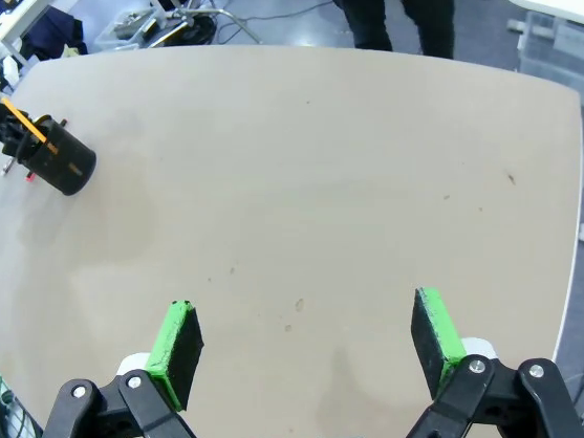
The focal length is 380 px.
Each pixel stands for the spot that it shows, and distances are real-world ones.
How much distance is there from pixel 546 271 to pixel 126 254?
43.9 centimetres

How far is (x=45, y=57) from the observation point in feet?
7.089

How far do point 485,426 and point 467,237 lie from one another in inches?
6.43

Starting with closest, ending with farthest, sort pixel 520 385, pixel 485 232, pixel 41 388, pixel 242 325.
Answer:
pixel 520 385 → pixel 485 232 → pixel 242 325 → pixel 41 388

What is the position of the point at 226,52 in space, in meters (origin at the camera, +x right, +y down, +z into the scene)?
(-0.096, -0.243, 0.515)

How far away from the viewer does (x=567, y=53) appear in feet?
4.157

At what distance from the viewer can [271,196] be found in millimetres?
388

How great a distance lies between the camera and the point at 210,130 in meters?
0.455

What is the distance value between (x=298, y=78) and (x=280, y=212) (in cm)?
18.2

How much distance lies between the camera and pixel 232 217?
39.2 centimetres

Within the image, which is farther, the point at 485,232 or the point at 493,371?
the point at 485,232

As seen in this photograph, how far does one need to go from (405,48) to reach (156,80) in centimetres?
138.4

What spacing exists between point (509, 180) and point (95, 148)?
554mm

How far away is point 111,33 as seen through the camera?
225.2 centimetres

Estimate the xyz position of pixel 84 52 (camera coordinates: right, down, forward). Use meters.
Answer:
(-1.586, -1.258, 2.396)

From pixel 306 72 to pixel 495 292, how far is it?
0.330m

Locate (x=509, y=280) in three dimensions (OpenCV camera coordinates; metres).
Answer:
(0.183, 0.052, 0.282)

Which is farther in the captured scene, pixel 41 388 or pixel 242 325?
pixel 41 388

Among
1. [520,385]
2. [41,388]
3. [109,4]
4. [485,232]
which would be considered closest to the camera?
[520,385]

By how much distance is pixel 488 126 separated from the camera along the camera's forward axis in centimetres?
34.2

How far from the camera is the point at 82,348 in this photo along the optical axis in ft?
1.264

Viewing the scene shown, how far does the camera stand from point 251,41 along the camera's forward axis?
1932 millimetres

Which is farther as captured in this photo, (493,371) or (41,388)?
(41,388)
